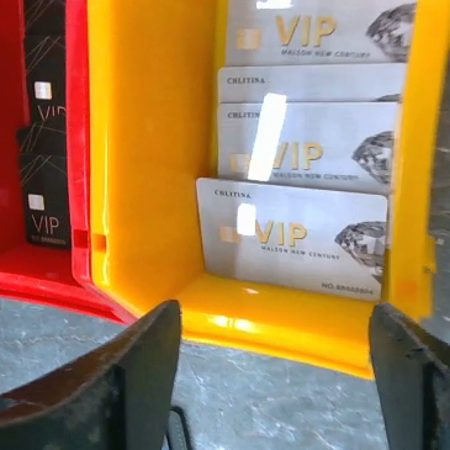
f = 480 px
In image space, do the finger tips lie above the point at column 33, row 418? Yes.
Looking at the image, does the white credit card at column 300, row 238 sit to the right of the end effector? Yes
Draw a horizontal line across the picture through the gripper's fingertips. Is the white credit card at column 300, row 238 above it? Yes.
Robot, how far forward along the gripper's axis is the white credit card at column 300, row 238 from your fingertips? The white credit card at column 300, row 238: 2.7 in.
